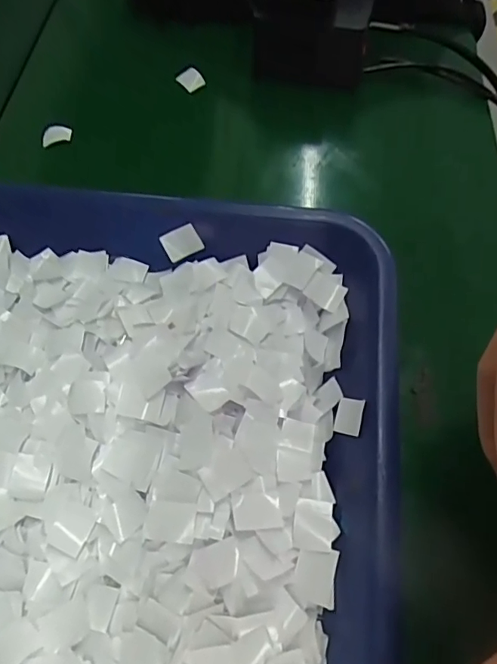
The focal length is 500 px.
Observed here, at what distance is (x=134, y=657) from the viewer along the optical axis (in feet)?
0.591

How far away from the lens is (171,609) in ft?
0.597

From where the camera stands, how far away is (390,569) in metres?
0.183

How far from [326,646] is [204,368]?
120 millimetres

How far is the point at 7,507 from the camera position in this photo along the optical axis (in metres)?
0.211

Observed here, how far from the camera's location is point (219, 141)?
1.613ft

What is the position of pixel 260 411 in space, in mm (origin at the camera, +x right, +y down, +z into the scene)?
(6, 36, 223)

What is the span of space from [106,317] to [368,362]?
130 mm

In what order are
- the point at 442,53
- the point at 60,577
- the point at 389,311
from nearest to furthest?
the point at 60,577 → the point at 389,311 → the point at 442,53

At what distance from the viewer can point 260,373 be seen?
233mm

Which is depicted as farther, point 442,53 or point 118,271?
point 442,53

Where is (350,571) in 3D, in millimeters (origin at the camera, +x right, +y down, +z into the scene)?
(38, 90, 189)

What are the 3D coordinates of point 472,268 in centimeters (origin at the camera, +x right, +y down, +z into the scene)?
(17.0, -4.8, 38.0)

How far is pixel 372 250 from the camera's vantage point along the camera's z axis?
24.7cm

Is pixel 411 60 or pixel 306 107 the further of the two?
pixel 306 107

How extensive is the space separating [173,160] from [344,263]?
0.344m

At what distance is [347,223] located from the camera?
257mm

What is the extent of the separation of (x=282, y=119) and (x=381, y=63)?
9.6 cm

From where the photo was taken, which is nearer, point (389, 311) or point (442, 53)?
point (389, 311)

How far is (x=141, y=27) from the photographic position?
0.415 m

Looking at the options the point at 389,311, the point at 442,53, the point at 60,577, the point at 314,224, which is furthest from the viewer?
the point at 442,53

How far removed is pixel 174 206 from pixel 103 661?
20.4 cm
